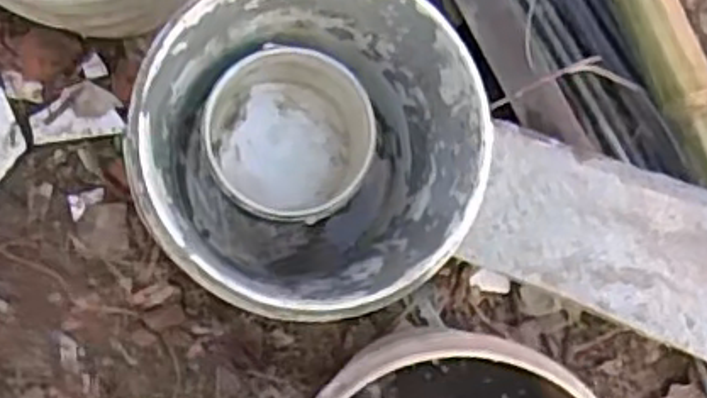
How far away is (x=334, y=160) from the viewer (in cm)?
119.0

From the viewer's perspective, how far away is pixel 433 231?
92.5cm

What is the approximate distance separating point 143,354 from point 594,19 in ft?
2.185

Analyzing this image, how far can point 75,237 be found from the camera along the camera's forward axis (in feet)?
3.876

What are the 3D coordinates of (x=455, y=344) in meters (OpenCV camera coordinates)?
(0.086, 0.123, 0.835)

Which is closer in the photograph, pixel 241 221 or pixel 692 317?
pixel 692 317

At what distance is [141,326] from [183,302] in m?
0.057

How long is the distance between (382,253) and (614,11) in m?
0.410

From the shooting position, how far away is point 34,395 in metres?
1.163

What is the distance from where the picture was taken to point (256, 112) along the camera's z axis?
46.91 inches

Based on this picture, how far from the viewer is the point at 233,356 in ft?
3.823

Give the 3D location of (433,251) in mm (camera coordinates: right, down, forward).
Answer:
(70, 46, 875)

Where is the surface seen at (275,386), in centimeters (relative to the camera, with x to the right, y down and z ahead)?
(-9.1, 21.9, 115.7)

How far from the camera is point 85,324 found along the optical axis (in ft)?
3.841

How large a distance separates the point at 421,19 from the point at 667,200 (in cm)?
35.1

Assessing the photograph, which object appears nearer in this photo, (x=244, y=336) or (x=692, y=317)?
(x=692, y=317)

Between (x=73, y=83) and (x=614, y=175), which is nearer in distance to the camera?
(x=614, y=175)

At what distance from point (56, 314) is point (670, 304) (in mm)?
697

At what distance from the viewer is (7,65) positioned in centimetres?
119.3

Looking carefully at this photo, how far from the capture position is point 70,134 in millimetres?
1197

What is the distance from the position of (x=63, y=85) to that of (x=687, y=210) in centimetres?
74.2
